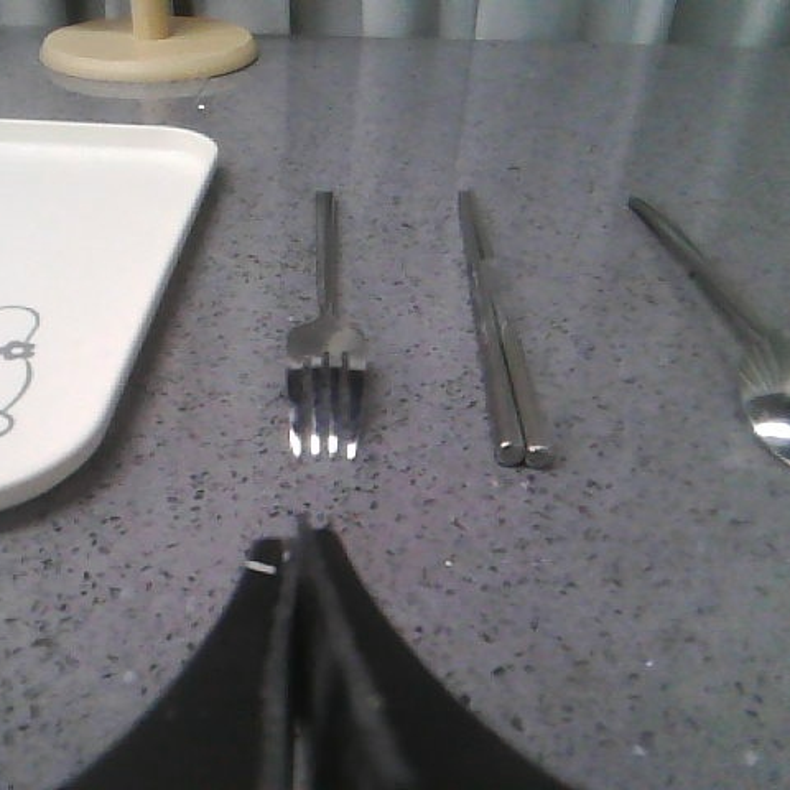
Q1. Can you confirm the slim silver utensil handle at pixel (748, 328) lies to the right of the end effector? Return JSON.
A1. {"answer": true}

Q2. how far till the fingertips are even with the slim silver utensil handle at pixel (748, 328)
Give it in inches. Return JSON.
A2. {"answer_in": 6.5}

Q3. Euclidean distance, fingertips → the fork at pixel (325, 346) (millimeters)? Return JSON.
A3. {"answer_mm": 134}

